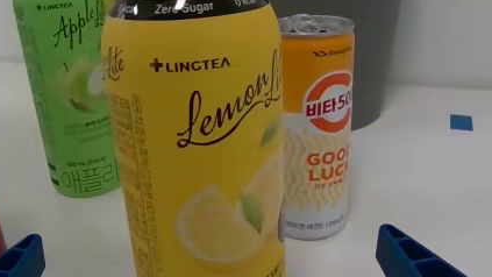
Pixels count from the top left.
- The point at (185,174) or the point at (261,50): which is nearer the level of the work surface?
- the point at (185,174)
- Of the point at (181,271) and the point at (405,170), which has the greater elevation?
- the point at (181,271)
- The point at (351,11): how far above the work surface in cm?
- roughly 12 cm
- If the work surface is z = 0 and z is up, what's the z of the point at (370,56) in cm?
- roughly 7 cm
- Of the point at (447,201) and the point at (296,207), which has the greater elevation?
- the point at (296,207)
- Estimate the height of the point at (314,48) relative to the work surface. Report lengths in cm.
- roughly 13 cm
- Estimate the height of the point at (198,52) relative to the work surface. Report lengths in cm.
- roughly 15 cm
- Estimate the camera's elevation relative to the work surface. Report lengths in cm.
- roughly 19 cm
